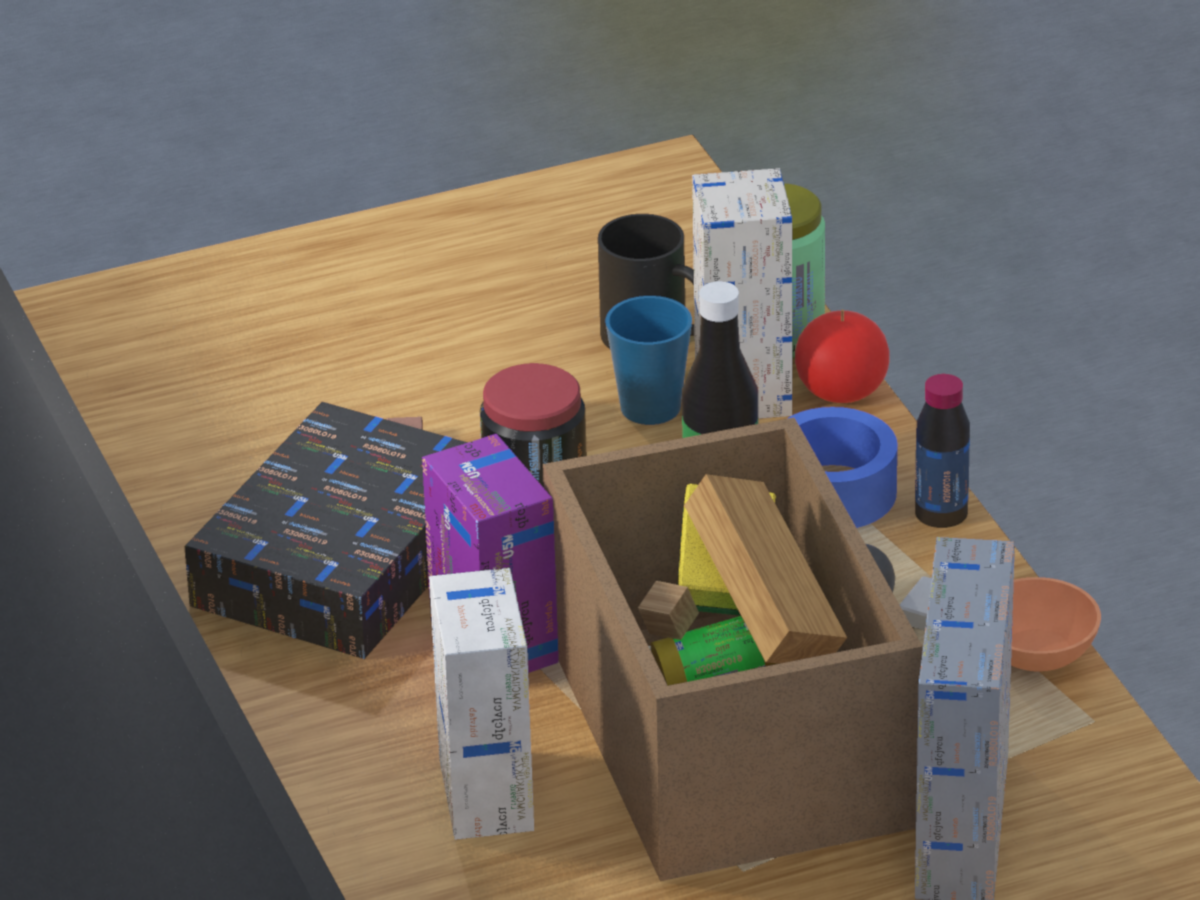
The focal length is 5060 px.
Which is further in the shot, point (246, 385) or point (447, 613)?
point (246, 385)

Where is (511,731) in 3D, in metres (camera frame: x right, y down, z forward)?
(-0.065, 0.205, 3.692)

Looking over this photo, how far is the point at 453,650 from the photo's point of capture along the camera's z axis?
11.962ft

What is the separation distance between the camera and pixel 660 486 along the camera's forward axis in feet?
12.680

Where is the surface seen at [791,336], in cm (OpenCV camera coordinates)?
(15.6, -9.3, 412.8)

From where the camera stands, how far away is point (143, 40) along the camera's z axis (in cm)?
601.2

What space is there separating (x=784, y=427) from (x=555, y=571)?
207 mm

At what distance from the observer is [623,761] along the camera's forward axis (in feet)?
12.299

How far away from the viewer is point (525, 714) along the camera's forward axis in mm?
3685

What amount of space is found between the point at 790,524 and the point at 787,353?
0.892 ft

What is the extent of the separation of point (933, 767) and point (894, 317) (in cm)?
193.5

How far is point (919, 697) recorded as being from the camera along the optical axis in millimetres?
3568

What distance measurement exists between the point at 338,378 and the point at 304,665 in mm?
389

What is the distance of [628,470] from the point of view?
3.848 meters

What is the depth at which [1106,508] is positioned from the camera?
17.087 feet

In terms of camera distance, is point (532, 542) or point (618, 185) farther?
point (618, 185)

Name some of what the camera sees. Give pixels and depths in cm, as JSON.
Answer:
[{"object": "box", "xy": [755, 266], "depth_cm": 408.5}, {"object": "cup", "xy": [649, 356], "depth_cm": 411.9}]

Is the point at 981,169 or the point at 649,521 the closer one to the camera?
the point at 649,521
